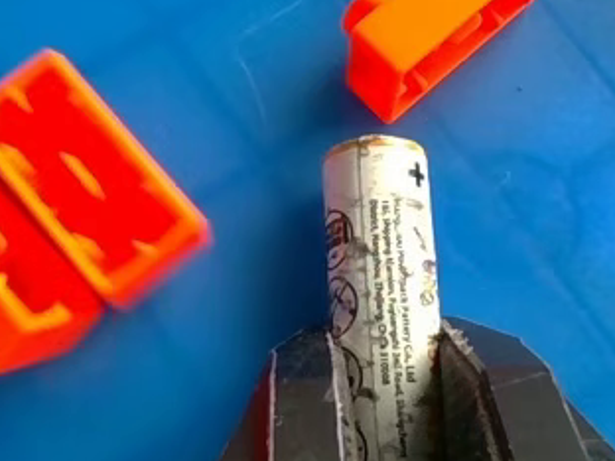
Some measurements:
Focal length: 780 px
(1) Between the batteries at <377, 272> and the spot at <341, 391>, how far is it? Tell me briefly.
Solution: Approximately 1.9 cm.
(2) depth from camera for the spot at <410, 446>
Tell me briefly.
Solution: About 8.8 cm from the camera.
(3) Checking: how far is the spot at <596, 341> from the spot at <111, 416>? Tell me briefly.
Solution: Looks like 7.0 cm.
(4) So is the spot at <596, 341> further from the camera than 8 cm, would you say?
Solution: Yes
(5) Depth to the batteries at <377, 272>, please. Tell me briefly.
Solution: It's about 9.5 cm away.
